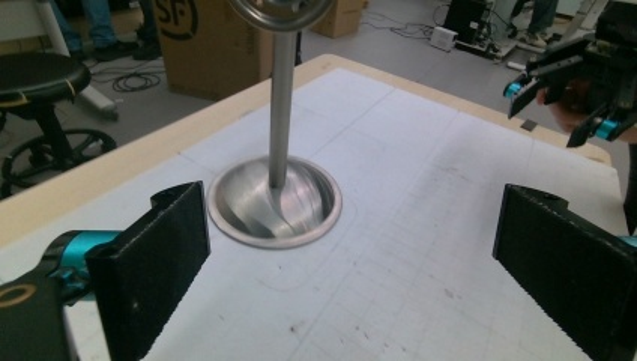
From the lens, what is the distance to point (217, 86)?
1.715m

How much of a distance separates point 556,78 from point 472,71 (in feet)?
8.311

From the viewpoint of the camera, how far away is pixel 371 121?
1.703 ft

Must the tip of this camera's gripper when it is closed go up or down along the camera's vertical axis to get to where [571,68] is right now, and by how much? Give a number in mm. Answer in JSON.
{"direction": "up", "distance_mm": 115}

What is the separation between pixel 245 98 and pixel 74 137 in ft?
3.702

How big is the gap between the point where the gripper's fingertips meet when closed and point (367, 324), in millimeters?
192

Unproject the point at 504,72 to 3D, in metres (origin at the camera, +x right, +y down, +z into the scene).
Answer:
(1.484, -0.862, 2.596)

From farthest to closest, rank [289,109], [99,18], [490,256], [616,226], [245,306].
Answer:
[99,18], [616,226], [490,256], [289,109], [245,306]

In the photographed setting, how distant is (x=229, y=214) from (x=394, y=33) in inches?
124.33

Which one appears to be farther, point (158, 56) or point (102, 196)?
point (158, 56)

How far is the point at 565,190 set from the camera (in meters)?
0.442

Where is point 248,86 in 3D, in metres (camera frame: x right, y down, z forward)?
(-0.360, -0.482, 1.672)

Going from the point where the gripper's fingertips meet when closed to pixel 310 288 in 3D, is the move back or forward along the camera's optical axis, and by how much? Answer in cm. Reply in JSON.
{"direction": "forward", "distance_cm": 17.3}

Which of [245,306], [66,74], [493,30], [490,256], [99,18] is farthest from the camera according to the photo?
[493,30]

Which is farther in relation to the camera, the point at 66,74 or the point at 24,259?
the point at 66,74

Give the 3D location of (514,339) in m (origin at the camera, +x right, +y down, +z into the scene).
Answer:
(0.165, 0.134, 0.272)

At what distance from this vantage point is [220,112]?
51.6 cm

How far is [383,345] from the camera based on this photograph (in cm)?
25.6

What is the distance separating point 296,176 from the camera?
385mm

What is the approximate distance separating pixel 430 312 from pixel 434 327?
0.013 m

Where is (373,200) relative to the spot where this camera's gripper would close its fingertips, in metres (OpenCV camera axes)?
(0.054, 0.016, 0.267)

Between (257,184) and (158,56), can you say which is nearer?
(257,184)

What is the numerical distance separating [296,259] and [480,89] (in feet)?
7.881

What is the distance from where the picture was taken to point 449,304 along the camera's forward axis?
0.953ft

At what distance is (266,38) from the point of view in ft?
5.237

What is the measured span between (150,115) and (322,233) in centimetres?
154.4

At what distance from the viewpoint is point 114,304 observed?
0.059 metres
